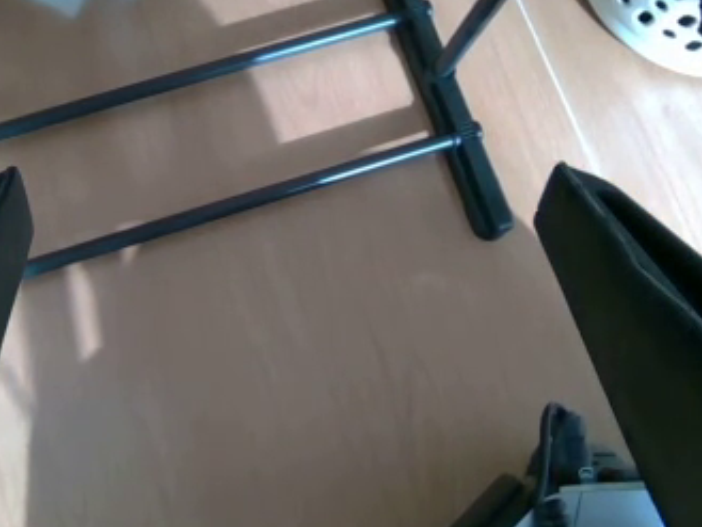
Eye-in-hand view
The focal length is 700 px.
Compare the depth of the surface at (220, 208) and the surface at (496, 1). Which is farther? the surface at (220, 208)
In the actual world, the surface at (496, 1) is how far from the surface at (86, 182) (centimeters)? about 46.9 centimeters
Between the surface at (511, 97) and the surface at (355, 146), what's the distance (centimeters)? about 20.2 centimeters
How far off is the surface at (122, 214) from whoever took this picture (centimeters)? about 75.7 centimeters
